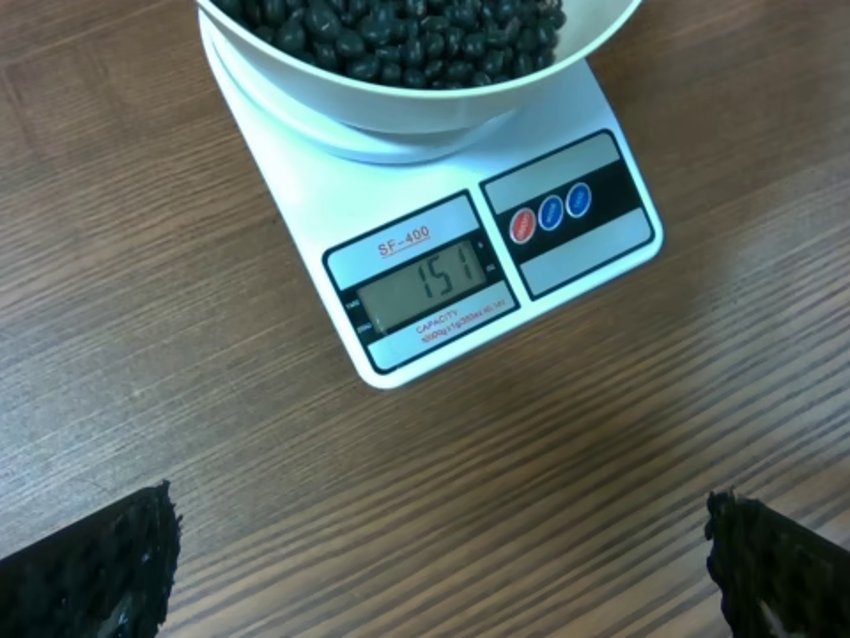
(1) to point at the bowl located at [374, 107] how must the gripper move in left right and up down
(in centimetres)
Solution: left by 2 cm, up by 5 cm
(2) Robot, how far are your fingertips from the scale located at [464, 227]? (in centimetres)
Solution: approximately 17 cm
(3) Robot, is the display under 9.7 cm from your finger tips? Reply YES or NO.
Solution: NO
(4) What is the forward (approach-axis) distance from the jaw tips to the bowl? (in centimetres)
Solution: approximately 11 cm
